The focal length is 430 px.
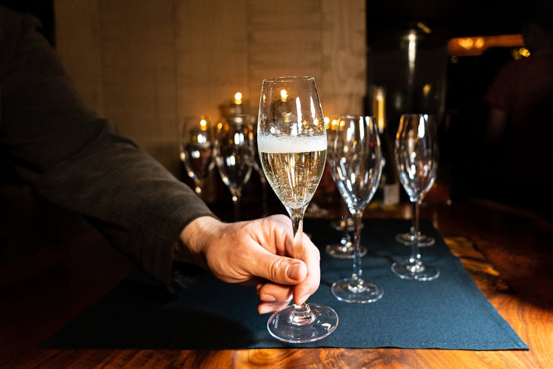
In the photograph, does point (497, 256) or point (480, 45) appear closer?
point (497, 256)

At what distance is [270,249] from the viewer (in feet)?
2.24

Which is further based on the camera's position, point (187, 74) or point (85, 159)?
point (187, 74)

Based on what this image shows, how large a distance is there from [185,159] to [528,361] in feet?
3.21

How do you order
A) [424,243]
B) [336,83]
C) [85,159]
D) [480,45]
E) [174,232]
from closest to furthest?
[174,232], [85,159], [424,243], [336,83], [480,45]

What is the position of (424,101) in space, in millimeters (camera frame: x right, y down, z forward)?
(669, -374, 1949)

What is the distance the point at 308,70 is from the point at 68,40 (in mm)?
1194

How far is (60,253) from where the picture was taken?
102 centimetres

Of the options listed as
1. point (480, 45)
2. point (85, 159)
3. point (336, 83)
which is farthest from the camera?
point (480, 45)

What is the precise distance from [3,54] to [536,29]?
236cm

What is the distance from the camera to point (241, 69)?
81.0 inches

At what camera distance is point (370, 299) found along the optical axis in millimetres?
734

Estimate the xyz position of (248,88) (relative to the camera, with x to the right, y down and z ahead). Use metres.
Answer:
(-0.13, -0.46, 2.06)

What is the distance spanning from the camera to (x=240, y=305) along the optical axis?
0.72 metres

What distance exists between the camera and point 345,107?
204 centimetres

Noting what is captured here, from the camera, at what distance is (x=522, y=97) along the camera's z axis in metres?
2.18

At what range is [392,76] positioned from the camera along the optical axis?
205 centimetres

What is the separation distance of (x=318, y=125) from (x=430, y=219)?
80 cm

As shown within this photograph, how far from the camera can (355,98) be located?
2.04 metres

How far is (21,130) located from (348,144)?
67cm

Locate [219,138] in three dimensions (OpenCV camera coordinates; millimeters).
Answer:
(-153, -124, 1171)

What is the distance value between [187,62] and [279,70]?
0.45 m
